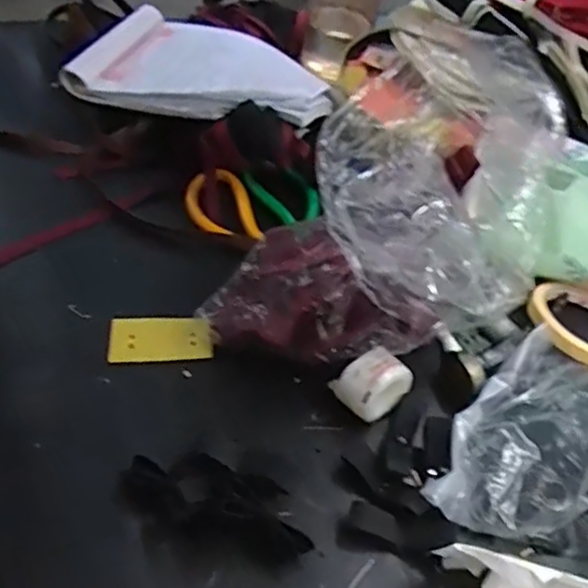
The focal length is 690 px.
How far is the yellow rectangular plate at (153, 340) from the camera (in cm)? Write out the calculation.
Opposite edges: (108, 342), (213, 338)
Physical span ≈ 7.2 cm
Span in pixels = √((213 − 108)² + (342 − 338)²) = 105 px
Depth = focal length × physical span ÷ span in pixels = 690 × 7.2 ÷ 105 = 47.3 cm
